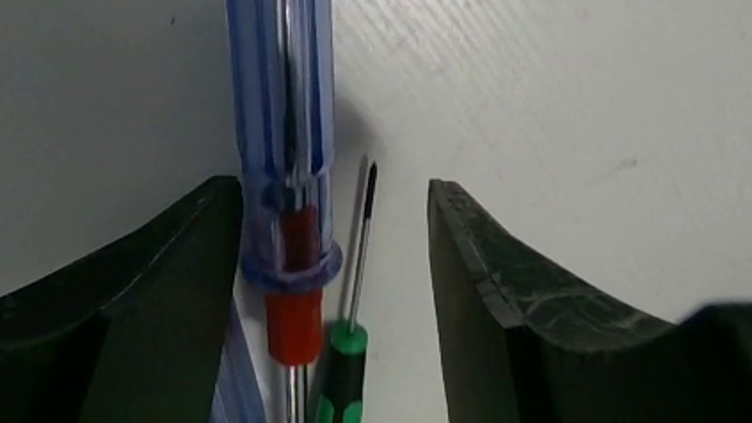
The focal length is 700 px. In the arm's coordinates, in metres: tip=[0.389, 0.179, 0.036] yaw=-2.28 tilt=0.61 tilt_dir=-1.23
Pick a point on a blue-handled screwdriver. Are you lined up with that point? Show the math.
Blue-handled screwdriver: at (276, 77)
Going straight down, the gripper lands at: (325, 186)
Error right in the picture ≈ -0.009 m
Error up in the picture ≈ 0.026 m
Picture right, in the arm's axes = (cos(yaw), sin(yaw)) = (cos(-2.28), sin(-2.28)) = (-0.651, -0.759)
Picture up, in the arm's axes = (-sin(yaw), cos(yaw)) = (0.759, -0.651)
Move = error right × picture right + error up × picture up = -0.009 × (-0.651, -0.759) + 0.026 × (0.759, -0.651) = (0.026, -0.010) m
New position = tip + move = (0.389, 0.179) + (0.026, -0.010) = (0.415, 0.169) m
Distance to move = √(0.026² + (-0.010)²) = 0.028 m
Lined up (within 0.02 m)? 0.028 ≥ 0.02, so no
